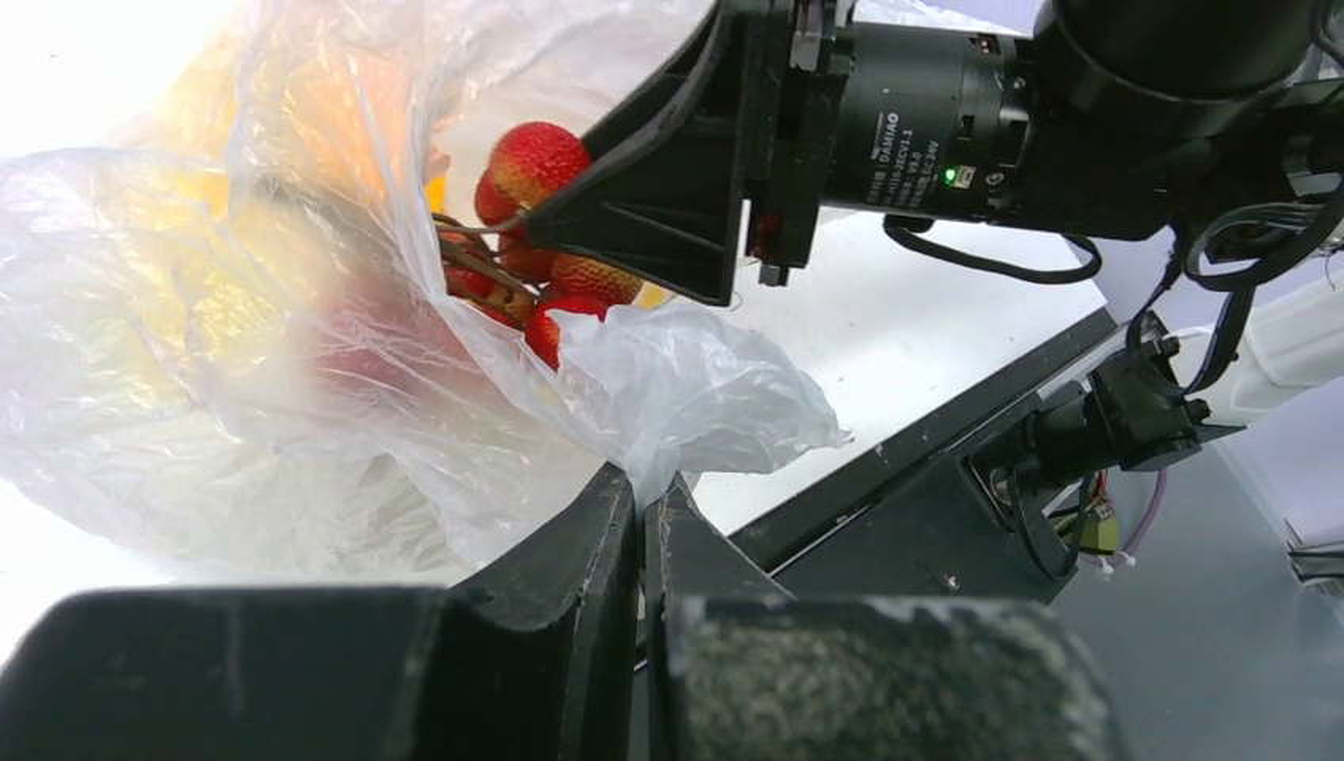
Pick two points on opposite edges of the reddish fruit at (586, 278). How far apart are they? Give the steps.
Real span ≈ 3.2 cm
Opposite edges: (552, 270), (637, 291)
Span in pixels = √((637 - 552)² + (291 - 270)²) = 88 px
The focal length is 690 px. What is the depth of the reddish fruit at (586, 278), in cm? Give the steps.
Distance = focal length · real span / span in pixels = 690 · 3.2 / 88 = 25.1 cm
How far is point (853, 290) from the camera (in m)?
0.582
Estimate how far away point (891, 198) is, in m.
0.209
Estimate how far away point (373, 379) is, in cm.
32.5
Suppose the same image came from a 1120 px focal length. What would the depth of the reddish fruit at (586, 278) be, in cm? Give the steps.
Distance = focal length · real span / span in pixels = 1120 · 3.2 / 88 = 40.7 cm
